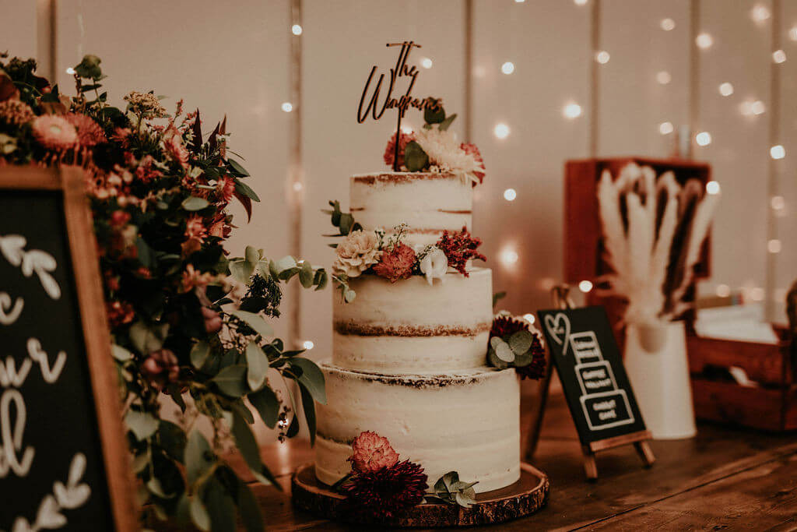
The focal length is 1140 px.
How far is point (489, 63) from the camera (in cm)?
189.3
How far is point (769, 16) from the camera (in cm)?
260.9
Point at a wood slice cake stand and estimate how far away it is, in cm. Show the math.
Position in the image: (430, 512)
Endpoints: (293, 501), (546, 501)
Size in the image = 546 − 293 = 253 px
True size ≈ 30.0 cm
Depth = focal length × true size / size in the image = 1140 × 30.0 / 253 = 135.2 cm
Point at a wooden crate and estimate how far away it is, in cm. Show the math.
Position in the image: (593, 233)
Endpoints: (620, 346), (625, 158)
Size in the image = √((625 − 620)² + (346 − 158)²) = 188 px
True size ≈ 32.2 cm
Depth = focal length × true size / size in the image = 1140 × 32.2 / 188 = 195.3 cm
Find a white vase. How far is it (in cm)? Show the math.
Position in the image: (661, 378)
Endpoints: (649, 324), (674, 438)
Size in the image = √((674 − 649)² + (438 − 324)²) = 117 px
True size ≈ 18.0 cm
Depth = focal length × true size / size in the image = 1140 × 18.0 / 117 = 175.4 cm
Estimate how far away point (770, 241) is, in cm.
262.2
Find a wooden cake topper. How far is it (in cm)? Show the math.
Position in the image: (389, 96)
Endpoints: (394, 170), (409, 40)
Size in the image = √((409 − 394)² + (170 − 40)²) = 131 px
True size ≈ 16.8 cm
Depth = focal length × true size / size in the image = 1140 × 16.8 / 131 = 146.2 cm
